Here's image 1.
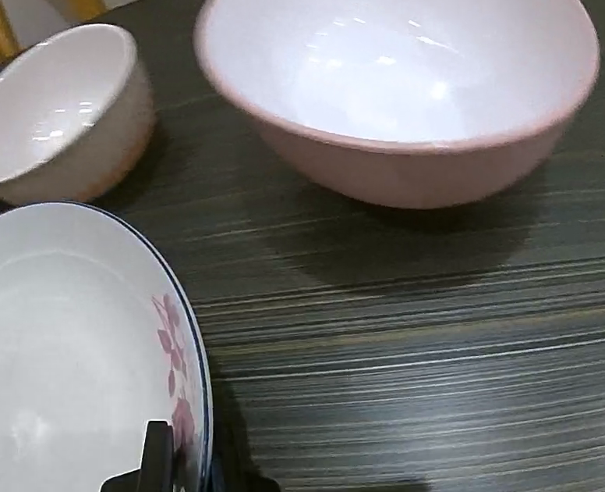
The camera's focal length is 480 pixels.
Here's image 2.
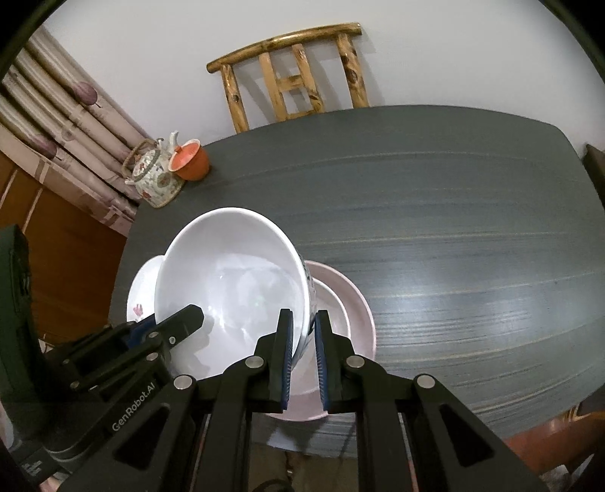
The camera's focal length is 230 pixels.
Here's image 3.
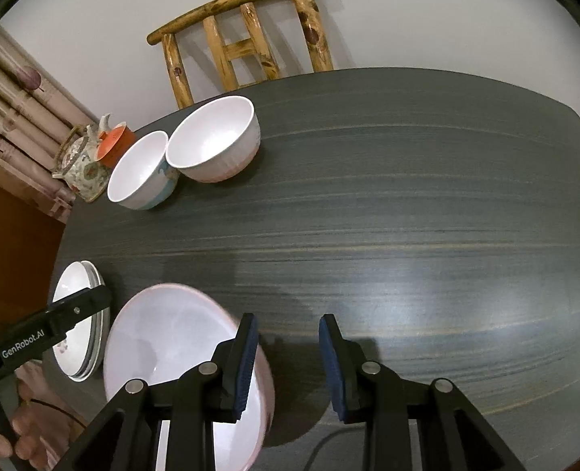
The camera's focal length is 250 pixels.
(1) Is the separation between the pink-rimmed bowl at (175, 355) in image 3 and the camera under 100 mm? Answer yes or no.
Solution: No
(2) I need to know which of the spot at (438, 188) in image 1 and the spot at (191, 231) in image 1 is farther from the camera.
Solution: It would be the spot at (191, 231) in image 1.
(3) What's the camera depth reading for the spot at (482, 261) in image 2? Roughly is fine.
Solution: The camera is 231 mm from the spot at (482, 261) in image 2.
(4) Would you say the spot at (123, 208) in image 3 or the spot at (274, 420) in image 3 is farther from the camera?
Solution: I think the spot at (123, 208) in image 3.
